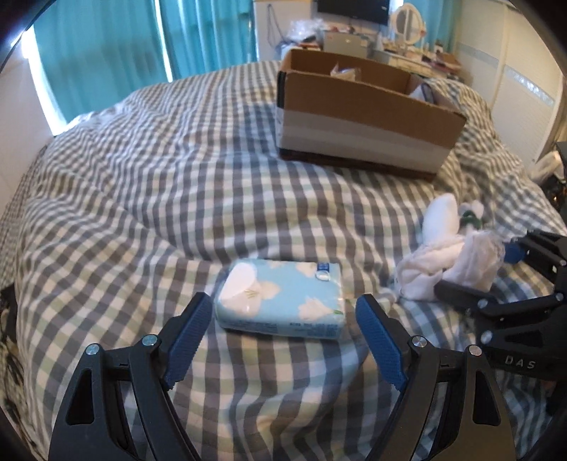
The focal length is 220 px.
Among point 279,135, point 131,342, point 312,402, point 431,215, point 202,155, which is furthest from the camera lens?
point 202,155

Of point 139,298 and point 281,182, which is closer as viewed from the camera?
point 139,298

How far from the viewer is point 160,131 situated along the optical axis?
0.937ft

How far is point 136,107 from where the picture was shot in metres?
0.361

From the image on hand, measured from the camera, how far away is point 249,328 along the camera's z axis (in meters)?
0.115

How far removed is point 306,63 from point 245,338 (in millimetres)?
373

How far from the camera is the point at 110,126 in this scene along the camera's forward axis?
0.960 feet

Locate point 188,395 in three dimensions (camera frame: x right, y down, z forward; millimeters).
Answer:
(-56, 95, 98)

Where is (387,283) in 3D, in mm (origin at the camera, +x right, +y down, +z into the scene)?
(91, 39, 170)

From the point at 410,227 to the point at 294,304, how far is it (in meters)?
0.147

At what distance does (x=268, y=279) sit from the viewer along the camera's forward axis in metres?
0.132

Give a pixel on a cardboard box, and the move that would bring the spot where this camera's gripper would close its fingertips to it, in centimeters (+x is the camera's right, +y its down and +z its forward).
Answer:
(365, 117), offset (8.2, -15.2, 4.7)

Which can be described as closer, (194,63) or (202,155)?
(202,155)

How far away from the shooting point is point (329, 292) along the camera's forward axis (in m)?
0.123

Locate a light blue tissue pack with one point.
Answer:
(280, 298)

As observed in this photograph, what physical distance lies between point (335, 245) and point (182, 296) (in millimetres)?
126

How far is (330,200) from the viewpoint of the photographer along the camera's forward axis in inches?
7.56

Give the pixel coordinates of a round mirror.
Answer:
(406, 22)

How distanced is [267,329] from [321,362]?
0.116 ft

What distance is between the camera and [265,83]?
1.189 ft
